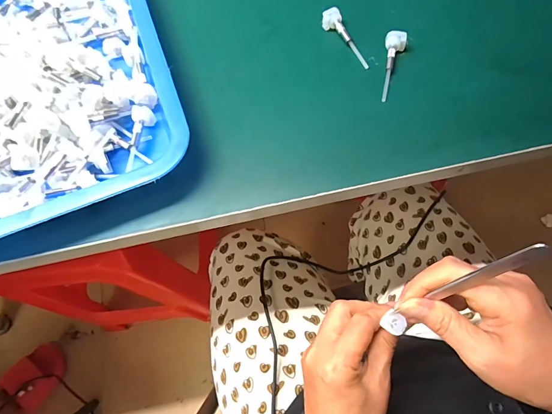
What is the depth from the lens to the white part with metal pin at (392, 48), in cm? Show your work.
Edges: (389, 31), (386, 101)
Physical size across the view ≈ 6.2 cm
Size in the image = √((389 - 386)² + (101 - 31)²) = 70 px
Focal length ≈ 350 px
Depth = focal length · physical size / size in the image = 350 · 6.2 / 70 = 31.0 cm
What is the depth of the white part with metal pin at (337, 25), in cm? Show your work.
Edges: (332, 6), (365, 69)
Physical size across the view ≈ 6.5 cm
Size in the image = √((365 - 332)² + (69 - 6)²) = 71 px
Depth = focal length · physical size / size in the image = 350 · 6.5 / 71 = 32.0 cm
